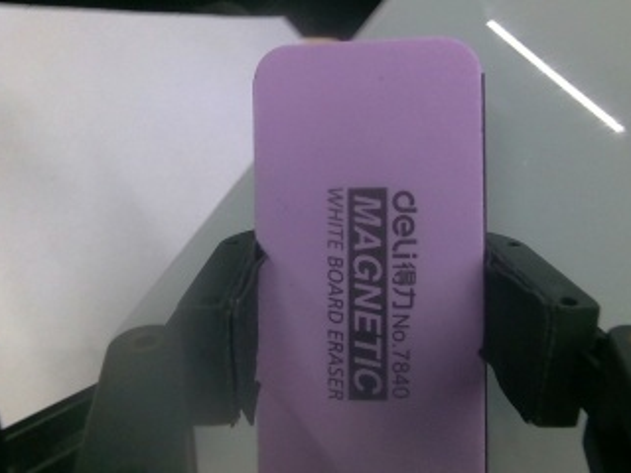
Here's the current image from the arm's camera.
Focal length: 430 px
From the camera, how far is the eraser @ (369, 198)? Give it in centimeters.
8.2
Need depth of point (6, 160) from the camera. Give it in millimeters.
252
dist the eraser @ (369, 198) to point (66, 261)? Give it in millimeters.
208
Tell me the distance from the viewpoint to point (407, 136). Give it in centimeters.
8.1
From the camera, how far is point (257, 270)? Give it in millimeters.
83
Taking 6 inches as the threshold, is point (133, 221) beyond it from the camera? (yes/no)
Yes
